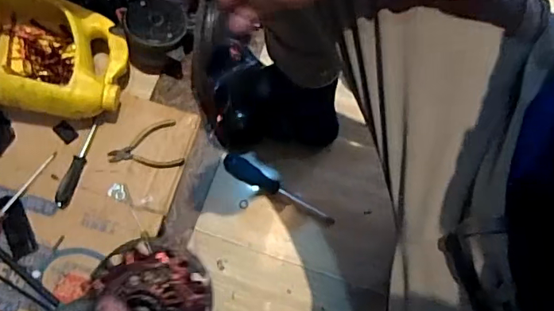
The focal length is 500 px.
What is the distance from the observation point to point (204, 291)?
321mm

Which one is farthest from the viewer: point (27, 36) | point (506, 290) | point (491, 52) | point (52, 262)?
point (27, 36)

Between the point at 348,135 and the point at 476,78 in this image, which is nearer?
the point at 476,78

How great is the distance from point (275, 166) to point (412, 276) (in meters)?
0.42

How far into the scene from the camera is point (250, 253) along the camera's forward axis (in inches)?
30.77

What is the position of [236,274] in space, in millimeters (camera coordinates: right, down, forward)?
(-63, 185, 770)

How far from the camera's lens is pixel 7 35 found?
2.769 feet

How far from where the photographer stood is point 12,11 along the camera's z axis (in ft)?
2.72

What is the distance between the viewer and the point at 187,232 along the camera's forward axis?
0.79 m

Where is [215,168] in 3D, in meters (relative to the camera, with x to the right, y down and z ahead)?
(-0.103, 0.021, 0.834)

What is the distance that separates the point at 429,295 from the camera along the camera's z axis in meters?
0.41

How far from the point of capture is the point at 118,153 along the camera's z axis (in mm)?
805

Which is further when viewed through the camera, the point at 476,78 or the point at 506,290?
the point at 476,78

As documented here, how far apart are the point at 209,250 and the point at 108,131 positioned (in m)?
0.26

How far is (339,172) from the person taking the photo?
0.83 m

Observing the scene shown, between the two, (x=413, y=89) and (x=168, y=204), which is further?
(x=168, y=204)

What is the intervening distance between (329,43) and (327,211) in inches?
12.75

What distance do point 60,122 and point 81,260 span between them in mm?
229

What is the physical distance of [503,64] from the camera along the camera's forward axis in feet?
1.42

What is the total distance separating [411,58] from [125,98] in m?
0.55

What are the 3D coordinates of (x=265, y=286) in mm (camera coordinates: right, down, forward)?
(-18, 202, 766)

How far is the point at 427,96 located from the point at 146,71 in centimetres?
55.7

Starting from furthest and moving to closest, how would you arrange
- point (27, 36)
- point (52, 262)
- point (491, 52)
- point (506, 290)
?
point (27, 36), point (52, 262), point (491, 52), point (506, 290)
